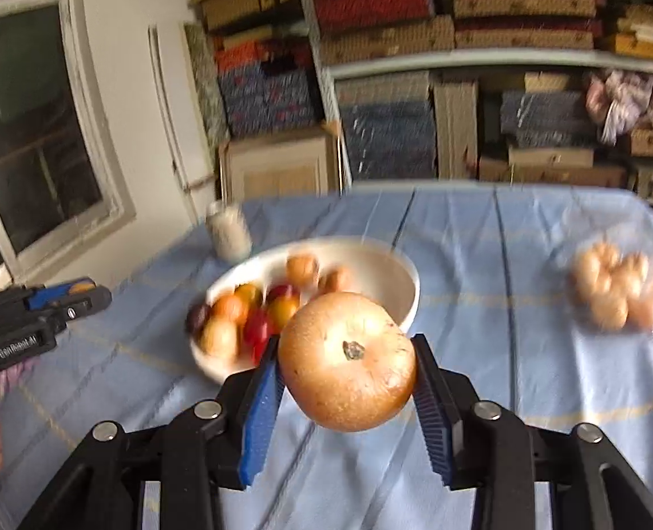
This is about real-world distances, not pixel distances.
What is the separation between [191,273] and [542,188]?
0.685 m

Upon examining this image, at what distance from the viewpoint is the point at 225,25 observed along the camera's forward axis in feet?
4.607

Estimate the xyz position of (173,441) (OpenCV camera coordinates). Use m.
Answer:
(-0.035, 0.039, 0.066)

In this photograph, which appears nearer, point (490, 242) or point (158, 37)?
point (490, 242)

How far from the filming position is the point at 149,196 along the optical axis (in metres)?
1.407

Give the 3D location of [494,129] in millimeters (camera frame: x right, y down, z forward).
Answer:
(669, -545, 1221)

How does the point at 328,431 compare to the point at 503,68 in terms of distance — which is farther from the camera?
the point at 503,68

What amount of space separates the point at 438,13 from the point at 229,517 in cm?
147.7

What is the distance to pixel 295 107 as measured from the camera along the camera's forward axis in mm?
1508

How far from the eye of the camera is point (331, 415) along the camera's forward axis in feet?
0.303

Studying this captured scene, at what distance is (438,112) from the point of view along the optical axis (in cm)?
123.2

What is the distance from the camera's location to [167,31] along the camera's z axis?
1263 millimetres

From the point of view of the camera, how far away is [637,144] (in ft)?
2.592

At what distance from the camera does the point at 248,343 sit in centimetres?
33.8

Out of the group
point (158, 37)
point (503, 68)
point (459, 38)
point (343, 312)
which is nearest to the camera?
point (343, 312)

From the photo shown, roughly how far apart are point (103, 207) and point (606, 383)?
166.4 cm

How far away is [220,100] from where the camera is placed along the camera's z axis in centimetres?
164.7

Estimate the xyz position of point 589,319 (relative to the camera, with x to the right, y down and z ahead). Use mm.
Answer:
(274, 59, 290)

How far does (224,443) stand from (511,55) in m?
1.365

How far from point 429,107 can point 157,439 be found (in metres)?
1.407

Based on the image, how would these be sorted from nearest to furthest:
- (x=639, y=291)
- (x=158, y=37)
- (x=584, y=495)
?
(x=584, y=495) < (x=639, y=291) < (x=158, y=37)

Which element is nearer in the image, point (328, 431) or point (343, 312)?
point (343, 312)

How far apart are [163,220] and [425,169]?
118.5 centimetres
